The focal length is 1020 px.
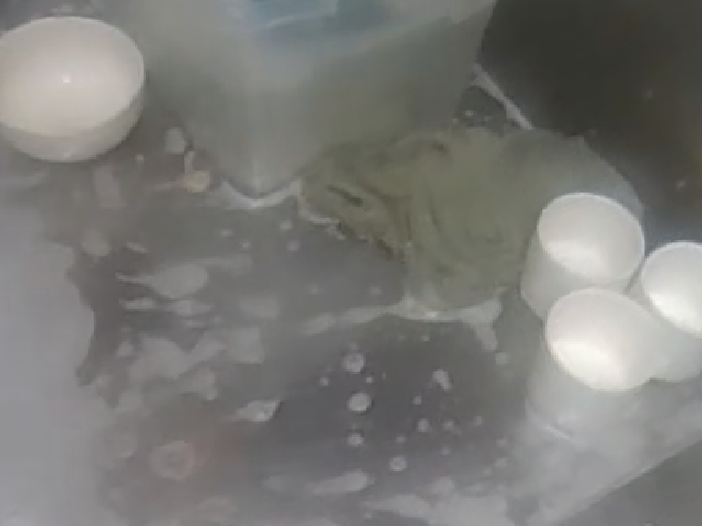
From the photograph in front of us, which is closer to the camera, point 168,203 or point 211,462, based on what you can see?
point 211,462

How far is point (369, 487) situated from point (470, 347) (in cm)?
11.7

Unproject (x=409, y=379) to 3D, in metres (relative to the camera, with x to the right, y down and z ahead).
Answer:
(0.036, 0.072, 0.638)

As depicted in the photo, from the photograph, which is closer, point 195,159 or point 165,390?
point 165,390

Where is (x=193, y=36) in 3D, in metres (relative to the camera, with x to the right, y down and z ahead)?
(-0.108, -0.155, 0.701)

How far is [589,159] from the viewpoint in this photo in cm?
69.2

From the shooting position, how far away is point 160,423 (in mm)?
613

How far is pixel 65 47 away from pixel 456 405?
36.7 cm

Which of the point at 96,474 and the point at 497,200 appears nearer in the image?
the point at 96,474

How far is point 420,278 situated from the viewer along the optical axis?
67.1 centimetres

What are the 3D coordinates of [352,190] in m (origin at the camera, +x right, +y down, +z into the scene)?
(0.001, -0.048, 0.683)

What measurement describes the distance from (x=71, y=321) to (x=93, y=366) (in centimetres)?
3.6

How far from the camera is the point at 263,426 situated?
0.615m

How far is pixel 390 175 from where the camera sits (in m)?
0.673

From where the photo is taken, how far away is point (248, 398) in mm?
625

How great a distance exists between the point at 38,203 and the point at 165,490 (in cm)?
23.7

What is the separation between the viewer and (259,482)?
1.947 ft

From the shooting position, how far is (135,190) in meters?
0.718

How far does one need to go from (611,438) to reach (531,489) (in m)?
0.065

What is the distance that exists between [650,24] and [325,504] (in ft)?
1.195

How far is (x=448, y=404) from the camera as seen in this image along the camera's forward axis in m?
0.630
